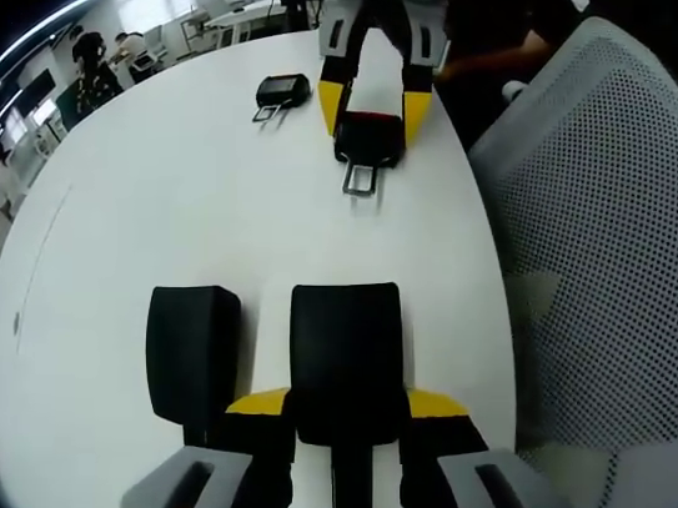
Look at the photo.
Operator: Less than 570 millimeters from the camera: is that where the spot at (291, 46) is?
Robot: yes
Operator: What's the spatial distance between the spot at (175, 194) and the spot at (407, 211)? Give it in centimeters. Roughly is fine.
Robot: about 19 centimeters
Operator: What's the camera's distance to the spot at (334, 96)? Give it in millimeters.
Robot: about 183 millimeters
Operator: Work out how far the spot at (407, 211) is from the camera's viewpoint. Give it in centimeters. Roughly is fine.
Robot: about 17 centimeters
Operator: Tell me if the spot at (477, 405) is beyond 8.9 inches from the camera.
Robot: no
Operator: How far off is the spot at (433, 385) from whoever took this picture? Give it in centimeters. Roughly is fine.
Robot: about 12 centimeters
